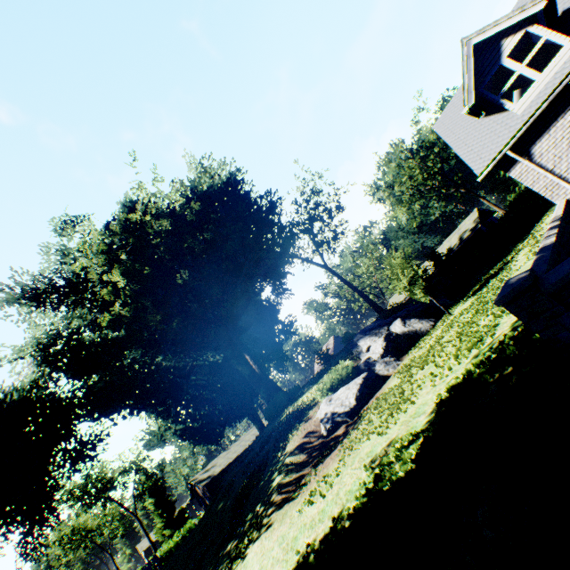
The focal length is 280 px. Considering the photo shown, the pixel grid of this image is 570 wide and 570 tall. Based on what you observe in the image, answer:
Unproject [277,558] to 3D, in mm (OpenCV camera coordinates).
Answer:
(-162, 5863, 6102)

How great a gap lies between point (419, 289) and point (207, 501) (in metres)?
47.9

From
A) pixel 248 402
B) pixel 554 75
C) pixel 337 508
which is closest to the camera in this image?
pixel 337 508

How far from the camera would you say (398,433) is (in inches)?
244

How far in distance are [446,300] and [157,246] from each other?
27177 millimetres

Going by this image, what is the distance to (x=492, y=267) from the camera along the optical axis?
19984 mm

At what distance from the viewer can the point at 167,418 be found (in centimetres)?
4184

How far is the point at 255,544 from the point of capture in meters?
7.98

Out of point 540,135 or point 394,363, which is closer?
point 540,135

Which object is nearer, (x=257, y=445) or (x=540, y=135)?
(x=540, y=135)

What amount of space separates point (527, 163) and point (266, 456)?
58.9 ft

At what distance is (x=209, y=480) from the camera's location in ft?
138

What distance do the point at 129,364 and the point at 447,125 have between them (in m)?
28.5

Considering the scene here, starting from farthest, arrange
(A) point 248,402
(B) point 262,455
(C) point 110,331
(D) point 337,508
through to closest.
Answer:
(A) point 248,402 > (C) point 110,331 > (B) point 262,455 > (D) point 337,508

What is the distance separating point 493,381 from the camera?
4.39 metres

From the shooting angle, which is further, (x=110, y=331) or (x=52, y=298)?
(x=110, y=331)

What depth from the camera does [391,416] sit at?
24.9ft

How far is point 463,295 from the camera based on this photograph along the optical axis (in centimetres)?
2017

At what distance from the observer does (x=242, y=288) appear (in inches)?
1247

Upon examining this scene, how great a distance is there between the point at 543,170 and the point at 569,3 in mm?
5676

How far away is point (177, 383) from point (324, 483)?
25.0m

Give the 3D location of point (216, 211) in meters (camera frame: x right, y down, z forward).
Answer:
(-7.66, -8.26, 32.03)

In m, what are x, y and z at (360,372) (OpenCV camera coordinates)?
(4.30, 5.01, 16.27)
